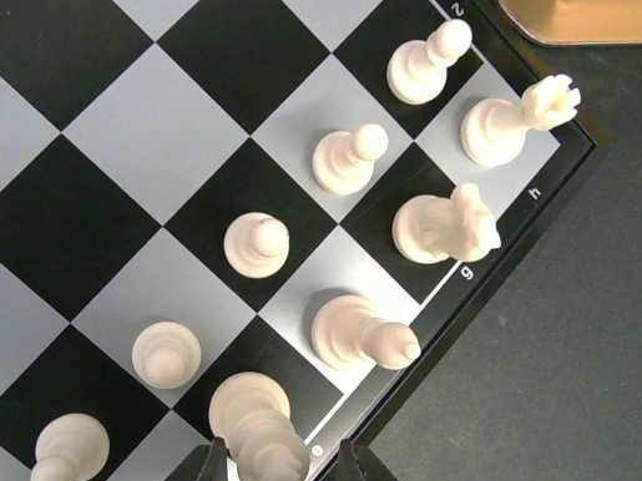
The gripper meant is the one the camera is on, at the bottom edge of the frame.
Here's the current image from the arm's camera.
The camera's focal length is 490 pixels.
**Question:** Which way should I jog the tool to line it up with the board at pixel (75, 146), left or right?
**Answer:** left

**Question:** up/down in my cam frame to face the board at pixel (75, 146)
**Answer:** up

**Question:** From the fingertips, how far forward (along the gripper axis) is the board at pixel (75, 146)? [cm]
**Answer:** 4.6

